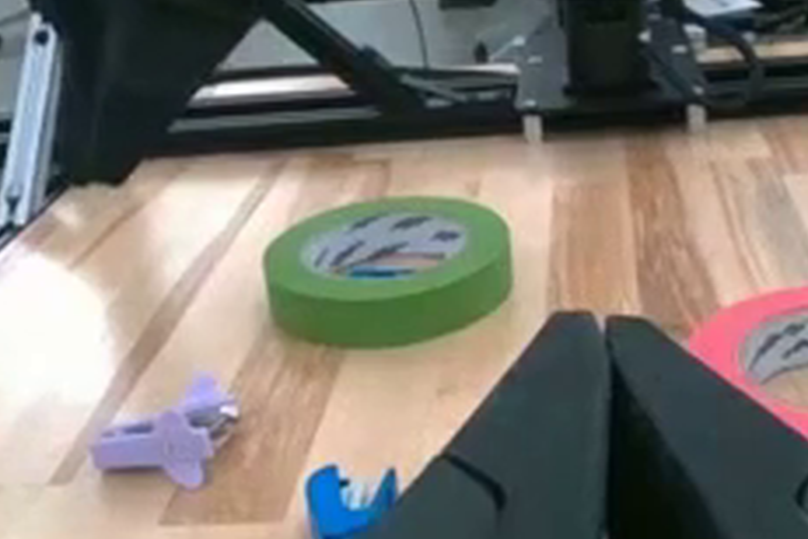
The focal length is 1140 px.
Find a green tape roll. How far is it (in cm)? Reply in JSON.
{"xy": [390, 271], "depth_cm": 52.5}
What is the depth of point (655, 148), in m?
0.71
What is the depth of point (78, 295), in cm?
58.3
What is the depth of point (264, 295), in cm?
56.4
